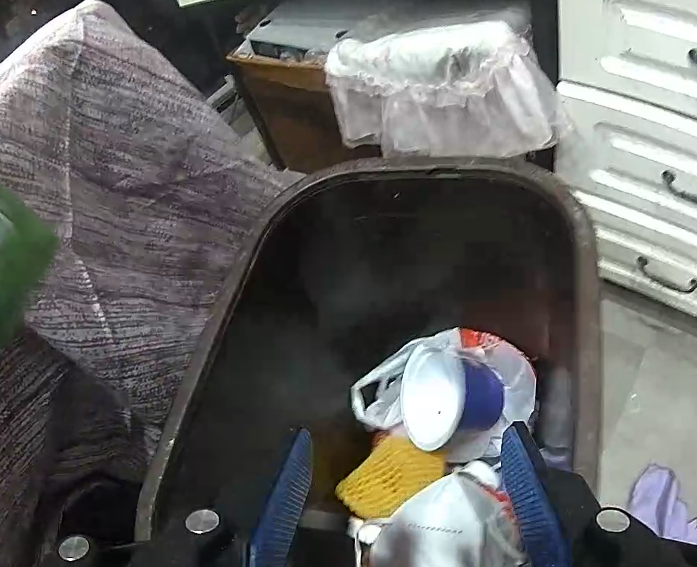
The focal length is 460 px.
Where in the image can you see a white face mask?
(442, 565)

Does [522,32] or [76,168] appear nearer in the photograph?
[76,168]

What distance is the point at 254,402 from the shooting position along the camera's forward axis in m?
0.278

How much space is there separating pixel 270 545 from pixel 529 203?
0.233 m

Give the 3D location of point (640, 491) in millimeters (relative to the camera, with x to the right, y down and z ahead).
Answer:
(427, 306, 523)

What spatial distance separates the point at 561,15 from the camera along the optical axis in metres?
0.419

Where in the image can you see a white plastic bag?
(510,373)

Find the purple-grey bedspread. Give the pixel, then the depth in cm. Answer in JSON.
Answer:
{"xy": [108, 172], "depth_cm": 25.9}

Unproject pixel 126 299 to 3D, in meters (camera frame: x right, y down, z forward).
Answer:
(-0.128, 0.007, 0.241)

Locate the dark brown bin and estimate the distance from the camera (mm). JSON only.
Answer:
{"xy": [375, 314], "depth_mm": 373}

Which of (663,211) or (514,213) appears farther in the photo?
(663,211)

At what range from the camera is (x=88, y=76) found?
0.739ft

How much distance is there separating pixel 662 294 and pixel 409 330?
512 millimetres

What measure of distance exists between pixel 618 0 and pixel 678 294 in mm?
470

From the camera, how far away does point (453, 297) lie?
348 mm

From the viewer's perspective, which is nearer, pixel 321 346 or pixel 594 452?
pixel 594 452

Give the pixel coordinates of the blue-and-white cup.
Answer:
(450,403)

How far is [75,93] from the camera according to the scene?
0.217 meters

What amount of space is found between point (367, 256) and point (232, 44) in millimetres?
905

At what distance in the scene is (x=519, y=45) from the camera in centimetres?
48.3

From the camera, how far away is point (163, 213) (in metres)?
0.306

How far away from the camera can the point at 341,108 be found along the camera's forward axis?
2.389ft
